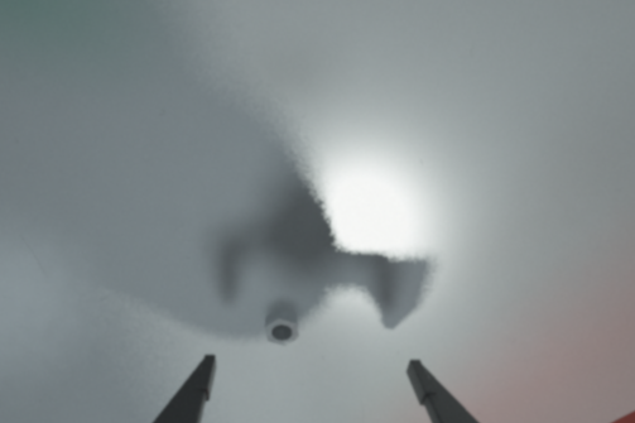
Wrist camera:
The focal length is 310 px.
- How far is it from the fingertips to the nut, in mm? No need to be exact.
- 26 millimeters
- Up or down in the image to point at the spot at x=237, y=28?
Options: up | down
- up
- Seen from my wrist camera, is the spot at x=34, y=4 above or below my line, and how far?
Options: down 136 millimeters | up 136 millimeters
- up 136 millimeters
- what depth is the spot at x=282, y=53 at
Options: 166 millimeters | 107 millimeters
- 107 millimeters
